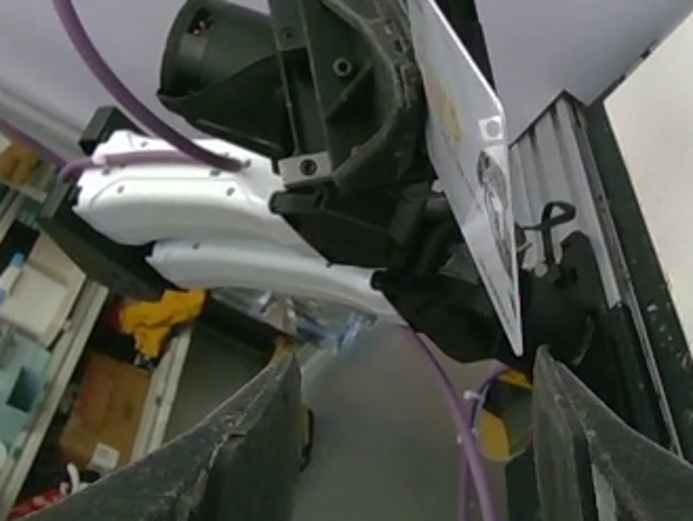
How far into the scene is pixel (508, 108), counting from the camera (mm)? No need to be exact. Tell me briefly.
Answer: Pixel (508, 108) sits about 773 mm away.
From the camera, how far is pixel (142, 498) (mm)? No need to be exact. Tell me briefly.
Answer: It's roughly 89 mm from the lens.
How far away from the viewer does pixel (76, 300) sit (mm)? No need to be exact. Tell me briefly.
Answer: 2616 mm, roughly.
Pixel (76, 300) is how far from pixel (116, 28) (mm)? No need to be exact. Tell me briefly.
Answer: Straight line: 2001 mm.
